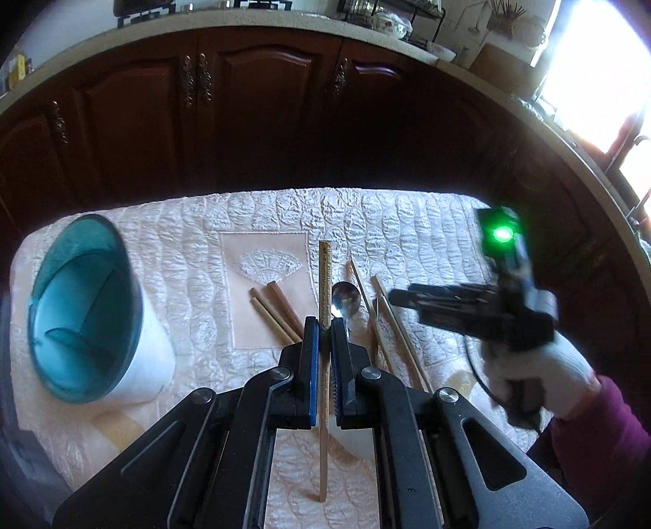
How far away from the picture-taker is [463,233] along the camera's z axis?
369 millimetres

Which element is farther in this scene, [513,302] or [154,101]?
[154,101]

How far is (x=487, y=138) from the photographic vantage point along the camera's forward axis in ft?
1.945

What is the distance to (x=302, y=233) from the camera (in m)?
0.291

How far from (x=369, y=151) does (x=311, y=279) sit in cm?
81.3

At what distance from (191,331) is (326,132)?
769 mm

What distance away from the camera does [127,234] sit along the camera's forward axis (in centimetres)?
22.1

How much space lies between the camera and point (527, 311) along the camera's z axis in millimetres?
135

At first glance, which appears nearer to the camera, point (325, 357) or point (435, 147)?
point (325, 357)

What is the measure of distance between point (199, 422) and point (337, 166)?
3.213 ft

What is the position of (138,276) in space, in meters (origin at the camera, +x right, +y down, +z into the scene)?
(-0.206, 0.012, 0.226)

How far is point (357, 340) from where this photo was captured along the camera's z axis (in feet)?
0.869

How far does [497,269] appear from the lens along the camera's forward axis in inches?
6.15

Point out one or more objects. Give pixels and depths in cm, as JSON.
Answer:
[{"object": "pale wooden chopstick", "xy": [324, 277], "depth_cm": 11.8}, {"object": "metal spoon", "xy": [346, 301], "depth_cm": 27.1}]

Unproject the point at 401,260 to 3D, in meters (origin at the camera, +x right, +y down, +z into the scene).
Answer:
(0.109, -0.009, 0.332)

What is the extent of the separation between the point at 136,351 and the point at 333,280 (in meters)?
0.224

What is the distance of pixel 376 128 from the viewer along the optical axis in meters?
0.831

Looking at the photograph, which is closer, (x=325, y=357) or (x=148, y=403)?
(x=325, y=357)
